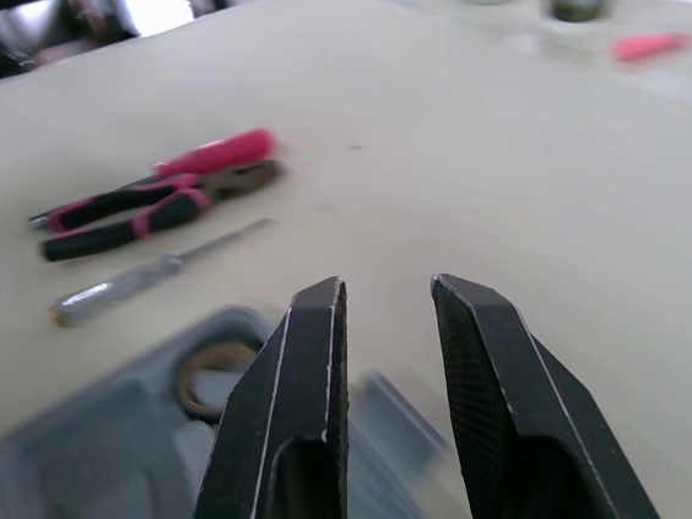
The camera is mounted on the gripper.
1. Along the viewing direction, how far away is the point at (266, 188)?
0.343 m
2. How much distance separates the camera from the point at (185, 151)?
0.386 m
3. the depth at the point at (371, 419)?
0.186 m
4. Between the point at (185, 151) and the point at (458, 407), how far is it?
0.358 m
5. Identify the one closer to the camera: the point at (161, 201) or the point at (314, 309).
the point at (314, 309)
6. Which of the two, the point at (458, 407) or the point at (82, 394), is further from the camera?
the point at (82, 394)
7. how far away is the point at (371, 419) from the point at (314, 309)
0.122 m
